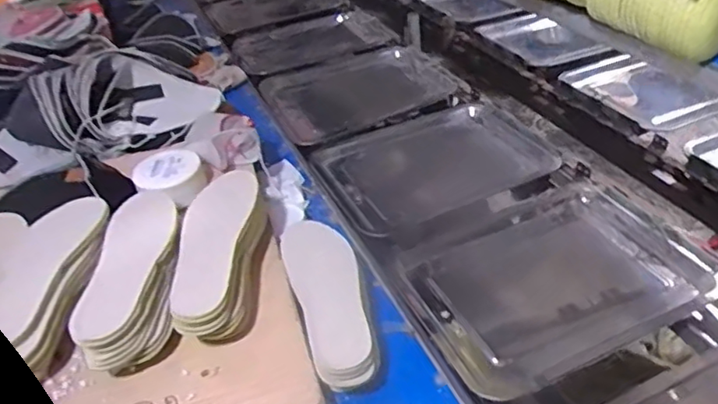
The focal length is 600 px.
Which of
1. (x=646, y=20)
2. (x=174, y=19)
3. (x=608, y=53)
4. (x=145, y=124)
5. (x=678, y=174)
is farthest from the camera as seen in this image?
(x=174, y=19)

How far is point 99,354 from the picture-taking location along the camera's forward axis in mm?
654

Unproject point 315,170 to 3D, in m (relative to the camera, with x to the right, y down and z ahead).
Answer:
(-0.079, -0.057, 1.071)

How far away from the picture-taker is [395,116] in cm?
118.0

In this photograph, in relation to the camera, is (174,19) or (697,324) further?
(174,19)

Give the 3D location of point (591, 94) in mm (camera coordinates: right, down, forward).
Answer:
(439, -202, 1127)

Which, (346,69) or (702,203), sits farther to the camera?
(346,69)

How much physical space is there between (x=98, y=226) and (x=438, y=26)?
96.2cm

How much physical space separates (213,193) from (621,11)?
55.8 centimetres

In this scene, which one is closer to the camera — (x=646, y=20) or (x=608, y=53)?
(x=646, y=20)

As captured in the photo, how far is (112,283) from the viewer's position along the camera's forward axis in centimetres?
70.4

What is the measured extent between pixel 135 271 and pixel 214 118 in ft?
1.52

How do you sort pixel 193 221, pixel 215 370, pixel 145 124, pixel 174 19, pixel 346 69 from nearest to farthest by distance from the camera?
pixel 215 370 < pixel 193 221 < pixel 145 124 < pixel 346 69 < pixel 174 19

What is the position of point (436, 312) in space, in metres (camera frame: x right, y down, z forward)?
(0.097, 0.139, 0.751)

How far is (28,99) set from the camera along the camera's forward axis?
112.7cm

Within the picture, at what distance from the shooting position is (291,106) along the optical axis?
4.129 ft

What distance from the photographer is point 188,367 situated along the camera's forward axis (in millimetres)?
701

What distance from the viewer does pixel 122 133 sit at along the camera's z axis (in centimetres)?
112.1

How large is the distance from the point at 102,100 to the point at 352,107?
597 mm

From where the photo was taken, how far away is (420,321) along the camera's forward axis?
740 millimetres

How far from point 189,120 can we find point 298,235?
1.350 ft

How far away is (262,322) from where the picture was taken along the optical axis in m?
0.76

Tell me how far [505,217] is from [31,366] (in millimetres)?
634
